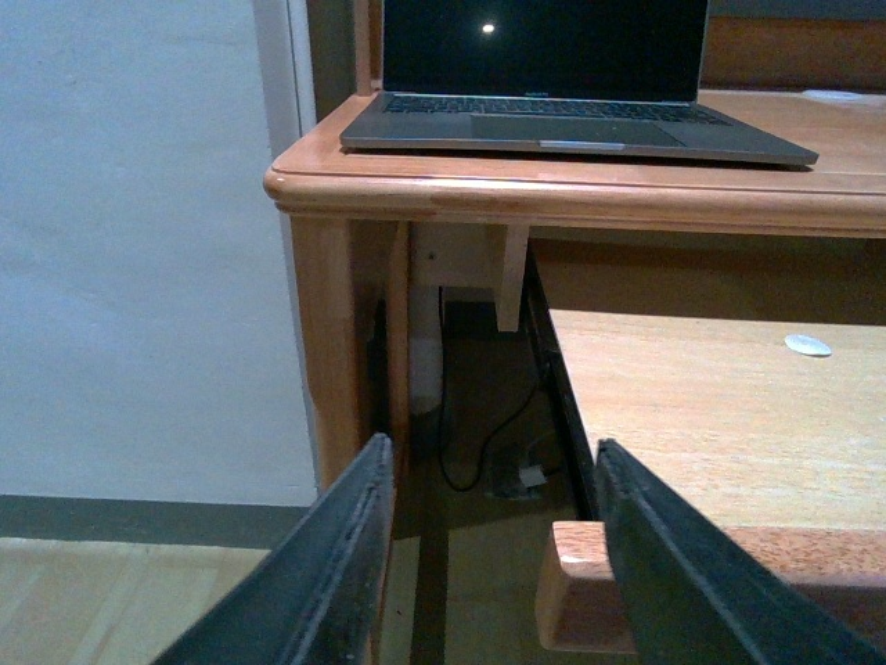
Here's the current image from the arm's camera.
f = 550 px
<question>left/right distance from the fingertips to the small white round disc at <805, 345>
(in m)</question>
<answer>Right 0.208 metres.</answer>
<question>Camera-to-small white round disc at <805, 345> range (m)?</question>
<answer>0.328 metres.</answer>
